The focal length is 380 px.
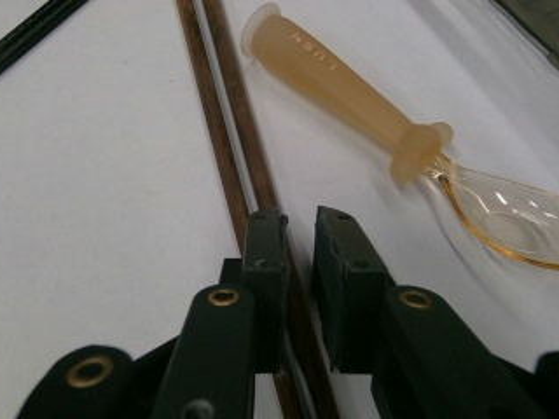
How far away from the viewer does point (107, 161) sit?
13.1 centimetres

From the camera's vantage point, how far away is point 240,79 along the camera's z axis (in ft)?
0.473

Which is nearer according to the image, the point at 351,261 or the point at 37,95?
the point at 351,261

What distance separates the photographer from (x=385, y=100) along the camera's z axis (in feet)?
0.419

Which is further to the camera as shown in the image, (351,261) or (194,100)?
(194,100)

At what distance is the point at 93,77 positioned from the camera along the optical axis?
0.480ft

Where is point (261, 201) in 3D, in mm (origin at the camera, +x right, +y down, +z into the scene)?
(-6, -2, 114)

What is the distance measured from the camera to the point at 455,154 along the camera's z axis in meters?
0.131

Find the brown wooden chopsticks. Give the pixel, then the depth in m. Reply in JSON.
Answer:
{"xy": [219, 131], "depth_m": 0.135}

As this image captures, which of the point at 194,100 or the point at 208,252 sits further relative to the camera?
the point at 194,100

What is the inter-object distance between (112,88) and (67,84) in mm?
19

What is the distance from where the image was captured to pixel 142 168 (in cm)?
13.0

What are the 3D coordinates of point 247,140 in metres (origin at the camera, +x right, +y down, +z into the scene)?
(-0.012, -0.024, 0.133)

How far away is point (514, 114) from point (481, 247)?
0.053 meters

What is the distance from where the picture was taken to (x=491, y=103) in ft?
0.455

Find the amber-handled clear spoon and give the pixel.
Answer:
(421, 147)

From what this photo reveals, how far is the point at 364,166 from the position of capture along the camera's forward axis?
5.09 inches

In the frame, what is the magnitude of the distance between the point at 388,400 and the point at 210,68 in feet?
0.420

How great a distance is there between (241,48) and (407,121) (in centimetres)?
7.1
